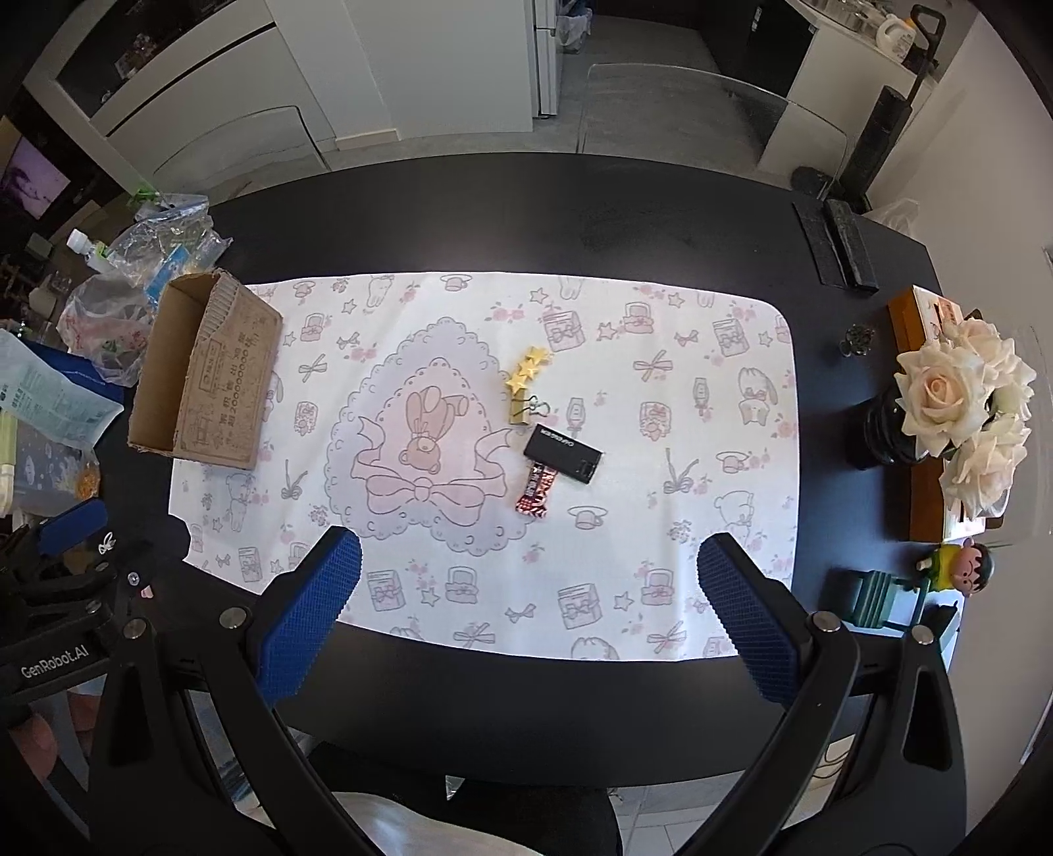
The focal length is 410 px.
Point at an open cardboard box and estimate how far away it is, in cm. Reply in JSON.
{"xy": [205, 376], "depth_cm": 31.1}
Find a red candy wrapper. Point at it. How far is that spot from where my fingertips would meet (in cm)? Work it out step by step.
Where the fingertips would meet: at (531, 529), depth ≈ 12.9 cm
Red candy wrapper: at (535, 492), depth ≈ 36.9 cm
Forward = object depth - fingertip depth = 36.9 - 12.9 = 24.0 cm
Right of the fingertips ≈ 0.6 cm
Down from the fingertips ≈ 3.3 cm
Distance = sqrt(forward^2 + right^2 + down^2) = sqrt(24.0^2 + 0.6^2 + 3.3^2) = 24.2 cm
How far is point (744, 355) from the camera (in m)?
0.397
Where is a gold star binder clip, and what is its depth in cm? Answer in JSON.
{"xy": [519, 414], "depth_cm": 38.8}
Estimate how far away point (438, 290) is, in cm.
43.2
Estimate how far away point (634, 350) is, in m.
0.404
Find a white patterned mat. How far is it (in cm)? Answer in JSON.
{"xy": [692, 527], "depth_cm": 36.4}
